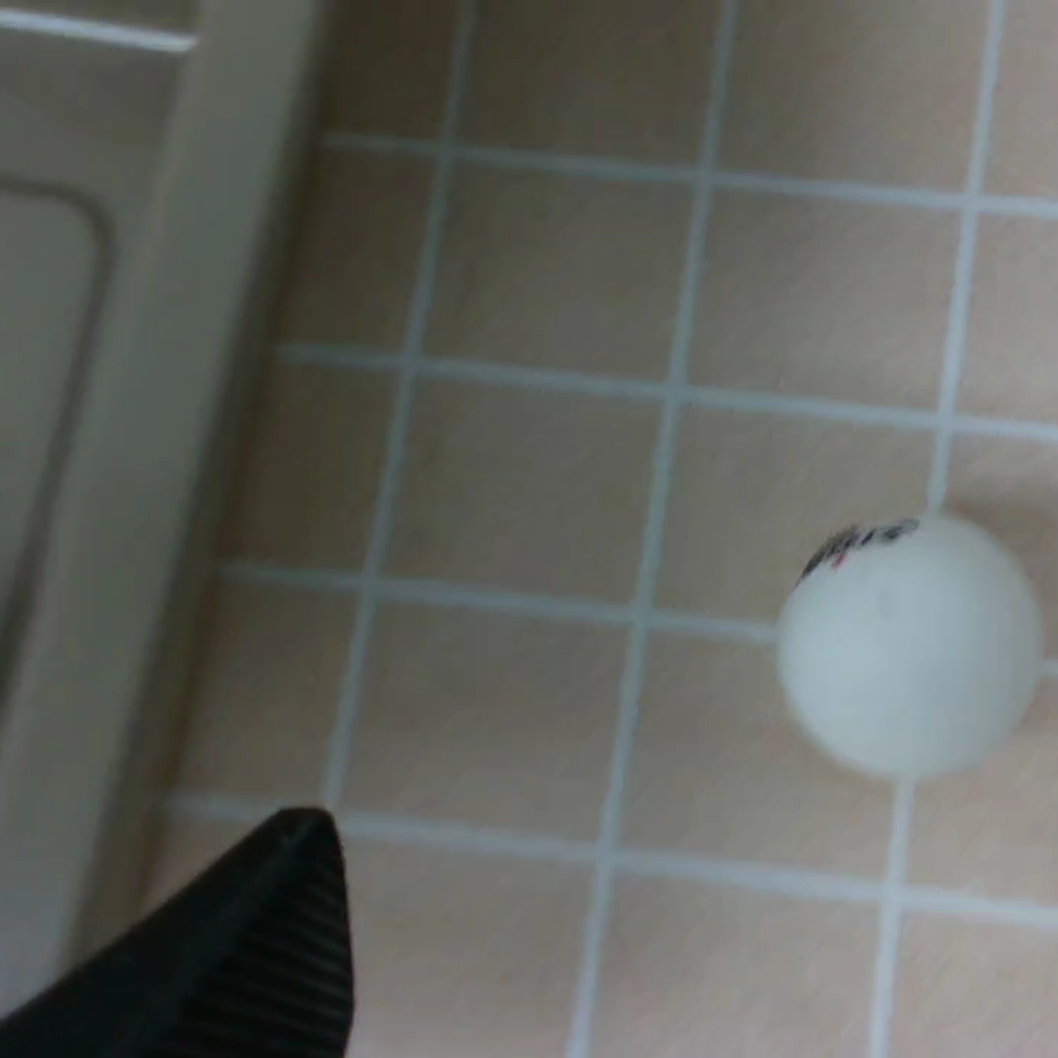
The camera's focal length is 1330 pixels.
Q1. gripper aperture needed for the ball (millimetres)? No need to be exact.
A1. Around 39 millimeters.

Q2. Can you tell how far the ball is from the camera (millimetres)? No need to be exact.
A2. Around 186 millimeters.

